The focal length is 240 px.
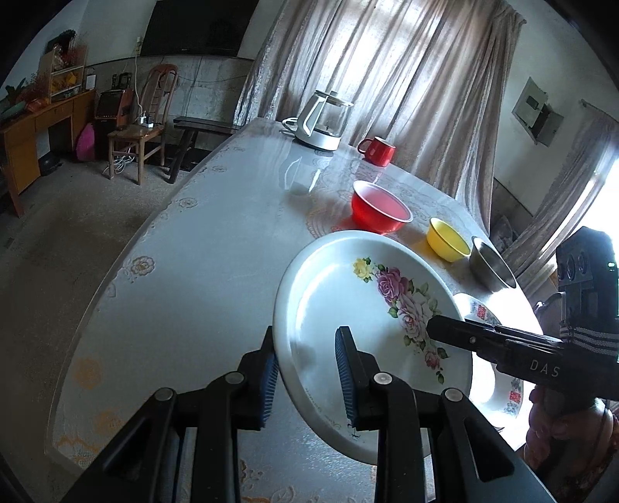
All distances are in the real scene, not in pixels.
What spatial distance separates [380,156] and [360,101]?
1.197 metres

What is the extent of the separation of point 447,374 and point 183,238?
285mm

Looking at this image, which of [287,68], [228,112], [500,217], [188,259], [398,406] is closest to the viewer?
[398,406]

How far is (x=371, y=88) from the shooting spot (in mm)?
1377

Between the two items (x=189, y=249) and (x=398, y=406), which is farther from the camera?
(x=189, y=249)

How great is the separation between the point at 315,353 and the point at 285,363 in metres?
0.033

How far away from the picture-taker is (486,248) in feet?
1.615

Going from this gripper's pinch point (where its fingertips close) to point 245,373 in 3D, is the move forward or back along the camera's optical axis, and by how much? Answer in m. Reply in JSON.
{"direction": "back", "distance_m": 0.051}

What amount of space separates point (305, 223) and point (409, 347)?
233 mm

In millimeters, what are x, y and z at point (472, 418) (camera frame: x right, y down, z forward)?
(53, 47, 51)

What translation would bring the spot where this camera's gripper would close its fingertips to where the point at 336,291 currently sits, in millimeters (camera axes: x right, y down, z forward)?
(19, -21, 21)

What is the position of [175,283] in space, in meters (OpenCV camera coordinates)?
(-0.125, 0.012, 0.202)

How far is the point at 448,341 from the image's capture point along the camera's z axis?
139 mm

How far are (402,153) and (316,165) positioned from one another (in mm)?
1590

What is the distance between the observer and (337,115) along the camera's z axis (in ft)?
1.880

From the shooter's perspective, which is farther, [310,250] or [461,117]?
[461,117]

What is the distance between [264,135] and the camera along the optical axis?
0.575 meters

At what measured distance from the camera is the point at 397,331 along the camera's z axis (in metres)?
0.159

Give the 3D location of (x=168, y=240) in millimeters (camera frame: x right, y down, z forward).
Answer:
(-155, -34, 232)

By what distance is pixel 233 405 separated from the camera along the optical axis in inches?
2.63

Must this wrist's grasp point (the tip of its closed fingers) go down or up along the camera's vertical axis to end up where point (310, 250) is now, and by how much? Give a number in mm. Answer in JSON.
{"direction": "up", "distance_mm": 46}

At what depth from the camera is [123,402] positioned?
115mm

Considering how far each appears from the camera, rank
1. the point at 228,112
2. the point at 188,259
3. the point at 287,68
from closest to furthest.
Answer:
1. the point at 188,259
2. the point at 287,68
3. the point at 228,112

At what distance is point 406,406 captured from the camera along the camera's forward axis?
2.45 inches

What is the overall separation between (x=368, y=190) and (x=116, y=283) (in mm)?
412

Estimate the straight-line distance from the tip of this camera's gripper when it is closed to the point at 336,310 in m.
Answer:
0.025

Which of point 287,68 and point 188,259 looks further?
point 287,68
